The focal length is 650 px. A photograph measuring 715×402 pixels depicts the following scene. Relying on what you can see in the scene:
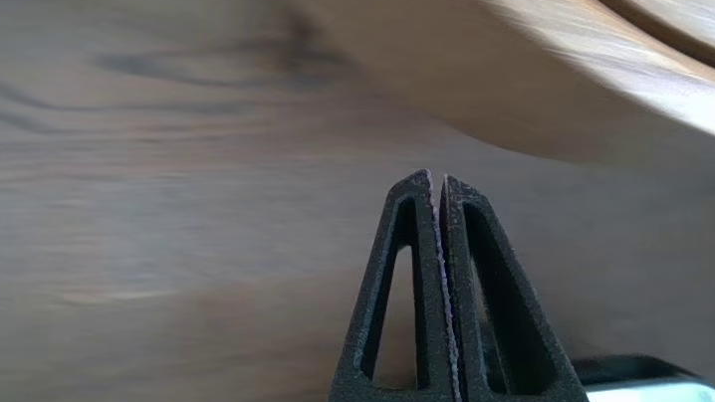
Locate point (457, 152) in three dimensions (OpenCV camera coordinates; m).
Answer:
(0.112, -0.053, 0.727)

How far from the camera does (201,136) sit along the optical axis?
0.683 meters

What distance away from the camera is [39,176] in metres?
0.659

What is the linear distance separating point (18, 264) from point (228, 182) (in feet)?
0.722

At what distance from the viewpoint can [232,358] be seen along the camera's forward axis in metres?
0.712

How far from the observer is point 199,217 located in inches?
27.12

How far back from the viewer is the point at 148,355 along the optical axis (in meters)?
0.699

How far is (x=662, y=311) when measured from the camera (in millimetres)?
787

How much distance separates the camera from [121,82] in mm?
666

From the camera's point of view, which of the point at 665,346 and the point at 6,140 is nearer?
the point at 6,140

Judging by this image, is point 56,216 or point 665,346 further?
point 665,346

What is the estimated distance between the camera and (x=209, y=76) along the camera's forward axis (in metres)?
0.680

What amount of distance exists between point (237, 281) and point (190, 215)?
0.279 feet

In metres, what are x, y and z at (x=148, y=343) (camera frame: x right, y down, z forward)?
(-0.220, 0.152, 0.697)

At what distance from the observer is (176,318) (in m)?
0.696

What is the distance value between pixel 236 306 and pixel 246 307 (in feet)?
0.035

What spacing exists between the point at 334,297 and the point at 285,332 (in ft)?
0.216

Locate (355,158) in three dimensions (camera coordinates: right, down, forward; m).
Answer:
(-0.002, -0.045, 0.711)

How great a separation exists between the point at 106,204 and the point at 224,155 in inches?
5.03

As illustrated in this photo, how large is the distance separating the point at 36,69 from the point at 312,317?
14.76 inches

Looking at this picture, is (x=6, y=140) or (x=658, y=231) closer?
(x=6, y=140)
